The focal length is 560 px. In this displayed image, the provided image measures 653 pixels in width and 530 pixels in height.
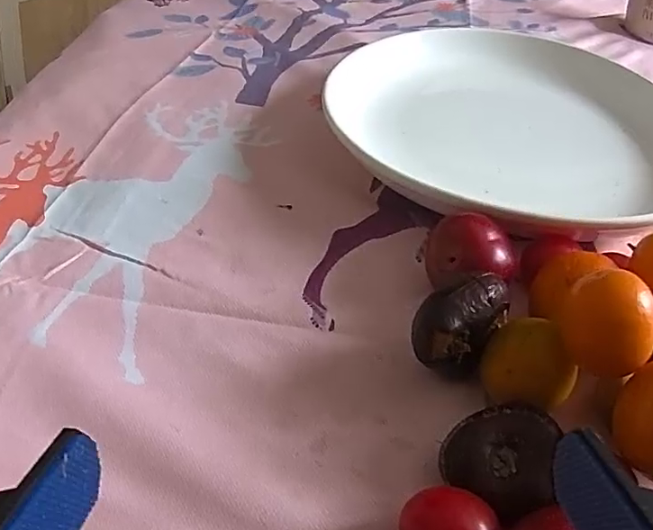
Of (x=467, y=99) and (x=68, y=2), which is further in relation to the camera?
(x=68, y=2)

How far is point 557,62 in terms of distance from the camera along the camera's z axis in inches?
15.75

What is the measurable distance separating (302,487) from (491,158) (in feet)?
0.753

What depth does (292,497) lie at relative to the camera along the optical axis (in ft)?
0.591

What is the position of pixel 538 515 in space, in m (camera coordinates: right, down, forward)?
(0.062, 0.073, 0.142)

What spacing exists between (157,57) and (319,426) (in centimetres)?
40.9

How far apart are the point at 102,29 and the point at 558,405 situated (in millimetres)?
605

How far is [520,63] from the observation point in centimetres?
40.9

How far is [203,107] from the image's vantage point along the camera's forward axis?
1.304ft

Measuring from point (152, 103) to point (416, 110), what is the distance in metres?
0.200

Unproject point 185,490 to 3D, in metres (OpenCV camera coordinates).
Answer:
(-0.050, 0.080, 0.180)

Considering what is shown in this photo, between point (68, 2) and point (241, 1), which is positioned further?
point (68, 2)

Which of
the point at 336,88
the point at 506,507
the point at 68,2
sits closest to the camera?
the point at 506,507

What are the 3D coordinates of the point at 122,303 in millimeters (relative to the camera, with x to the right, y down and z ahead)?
(-97, 18, 252)

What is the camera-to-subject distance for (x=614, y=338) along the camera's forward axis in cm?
16.1

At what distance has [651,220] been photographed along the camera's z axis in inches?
9.13

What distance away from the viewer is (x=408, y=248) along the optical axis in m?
0.274

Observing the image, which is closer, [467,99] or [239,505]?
[239,505]

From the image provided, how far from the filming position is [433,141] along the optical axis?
1.113 feet

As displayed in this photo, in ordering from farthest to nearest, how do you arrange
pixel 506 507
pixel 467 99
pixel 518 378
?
pixel 467 99 → pixel 518 378 → pixel 506 507

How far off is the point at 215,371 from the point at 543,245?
0.513 feet

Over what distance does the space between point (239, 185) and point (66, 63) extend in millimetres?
311

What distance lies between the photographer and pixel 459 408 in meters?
0.205
